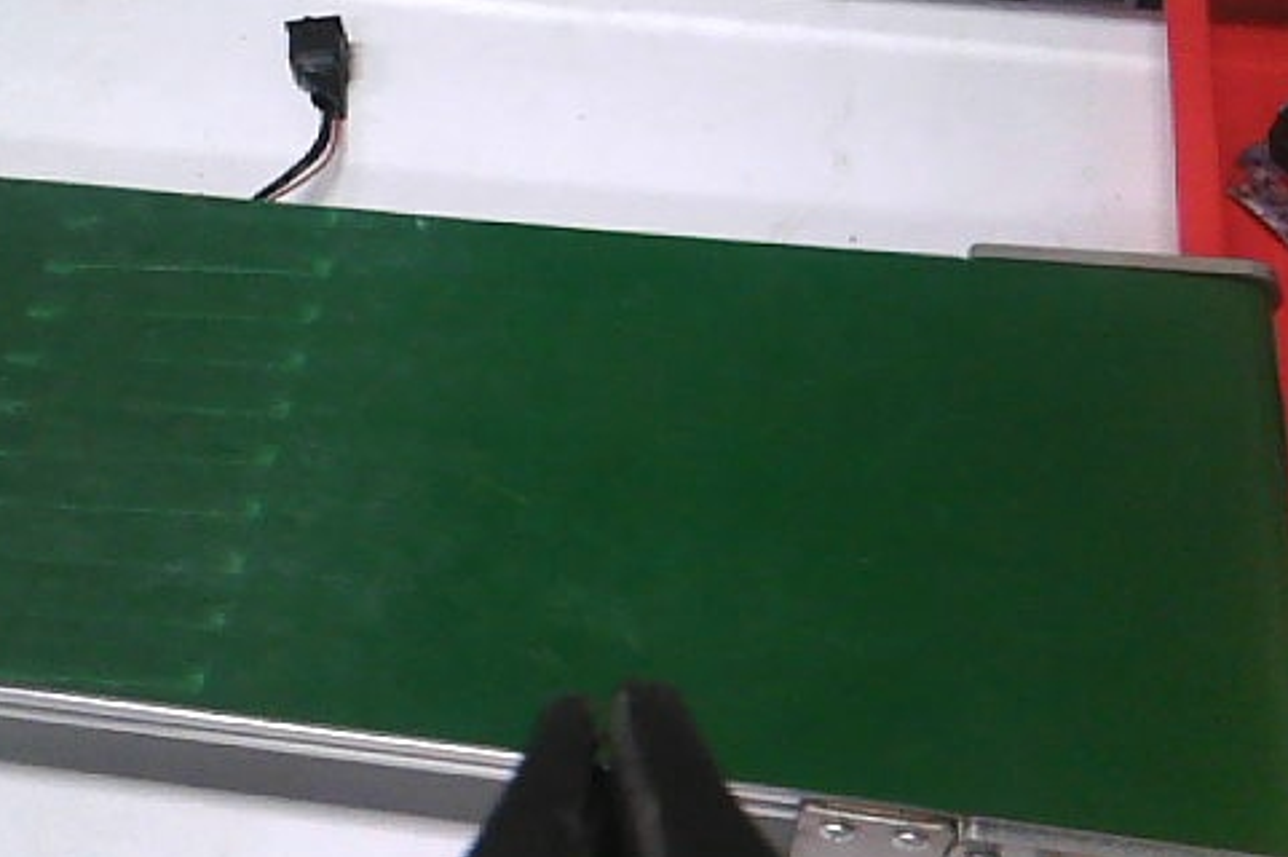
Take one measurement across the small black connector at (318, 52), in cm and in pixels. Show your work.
Actual size ≈ 3.4 cm
Edge pixels: (318, 17), (318, 105)
Size in the image = 105 - 17 = 88 px
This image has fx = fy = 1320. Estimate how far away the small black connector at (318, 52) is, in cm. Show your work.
Depth = focal length * actual size / size in the image = 1320 * 3.4 / 88 = 51.0 cm
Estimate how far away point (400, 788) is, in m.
0.326
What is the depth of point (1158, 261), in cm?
34.5
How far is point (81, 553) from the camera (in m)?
0.324
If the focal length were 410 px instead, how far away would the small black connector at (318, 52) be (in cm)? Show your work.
Depth = focal length * actual size / size in the image = 410 * 3.4 / 88 = 15.8 cm
